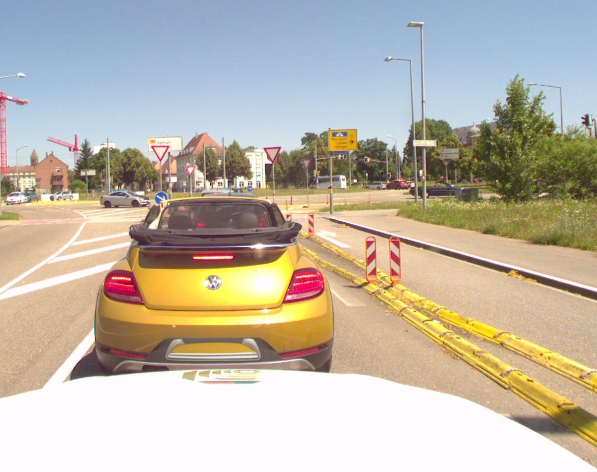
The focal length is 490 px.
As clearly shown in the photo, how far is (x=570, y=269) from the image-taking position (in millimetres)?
8789

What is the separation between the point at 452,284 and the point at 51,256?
8.71 metres

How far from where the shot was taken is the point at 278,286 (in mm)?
3541

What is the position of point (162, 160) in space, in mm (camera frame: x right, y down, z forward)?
(-6088, -3269, 20604)

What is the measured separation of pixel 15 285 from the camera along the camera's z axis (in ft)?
24.6

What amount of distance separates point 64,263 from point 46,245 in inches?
173

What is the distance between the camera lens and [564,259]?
9.57m

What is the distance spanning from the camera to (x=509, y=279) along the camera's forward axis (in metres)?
8.58

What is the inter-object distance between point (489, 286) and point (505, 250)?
3.28 metres

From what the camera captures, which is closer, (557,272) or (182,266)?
(182,266)

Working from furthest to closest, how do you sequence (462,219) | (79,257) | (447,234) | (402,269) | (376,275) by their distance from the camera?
(462,219)
(447,234)
(79,257)
(402,269)
(376,275)

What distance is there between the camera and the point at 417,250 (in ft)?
39.8

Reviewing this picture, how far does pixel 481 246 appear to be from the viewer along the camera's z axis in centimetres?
1168

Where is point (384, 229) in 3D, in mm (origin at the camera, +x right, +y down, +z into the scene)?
(2544, -254, 16162)

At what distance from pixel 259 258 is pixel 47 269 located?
7310mm

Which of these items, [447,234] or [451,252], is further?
[447,234]

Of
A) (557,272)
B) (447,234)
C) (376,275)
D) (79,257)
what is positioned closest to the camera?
(376,275)

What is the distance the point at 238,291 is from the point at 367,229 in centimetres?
1400

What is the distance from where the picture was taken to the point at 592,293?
24.3 ft

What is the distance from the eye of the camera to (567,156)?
2474 centimetres

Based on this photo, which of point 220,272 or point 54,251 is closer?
point 220,272

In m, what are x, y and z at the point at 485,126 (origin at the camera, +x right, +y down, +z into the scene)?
(8.87, -5.44, 25.58)

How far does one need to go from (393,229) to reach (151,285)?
43.9 feet
